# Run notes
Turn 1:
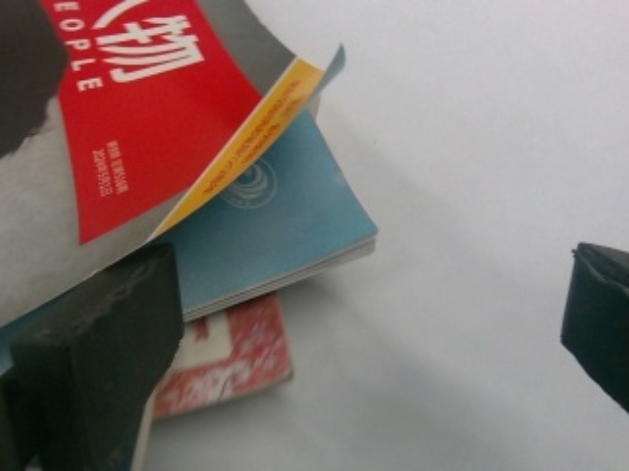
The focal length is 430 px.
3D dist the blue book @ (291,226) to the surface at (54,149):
65 millimetres
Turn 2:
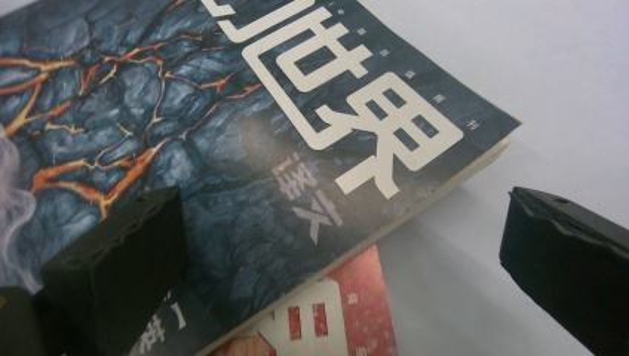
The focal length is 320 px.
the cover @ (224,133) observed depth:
113 millimetres
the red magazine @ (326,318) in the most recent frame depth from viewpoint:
93 millimetres
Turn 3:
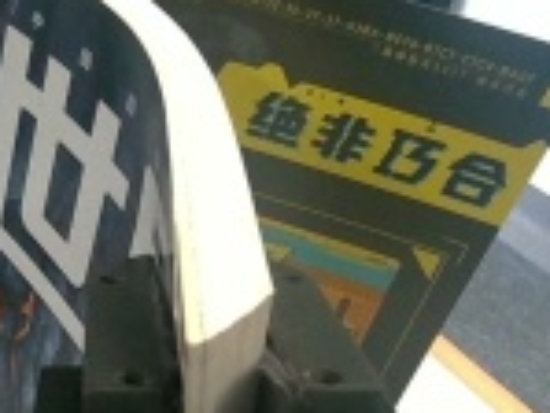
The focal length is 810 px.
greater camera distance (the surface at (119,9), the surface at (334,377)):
The surface at (119,9)
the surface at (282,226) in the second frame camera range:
97 millimetres
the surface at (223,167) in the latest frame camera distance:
90 millimetres
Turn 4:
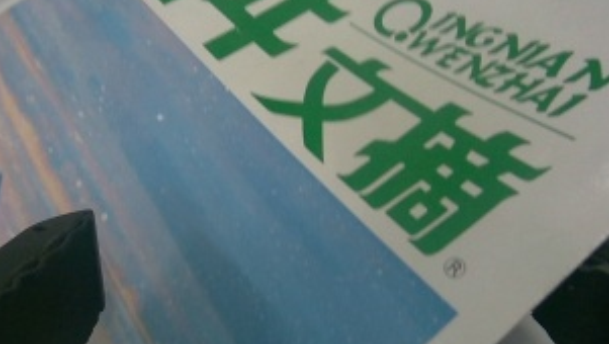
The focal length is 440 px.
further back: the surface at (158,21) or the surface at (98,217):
The surface at (158,21)
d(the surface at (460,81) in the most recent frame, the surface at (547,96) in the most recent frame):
24 millimetres
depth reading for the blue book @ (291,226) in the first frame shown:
120 millimetres
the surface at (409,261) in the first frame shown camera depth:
147 millimetres
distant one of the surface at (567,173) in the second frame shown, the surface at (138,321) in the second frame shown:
The surface at (567,173) in the second frame shown
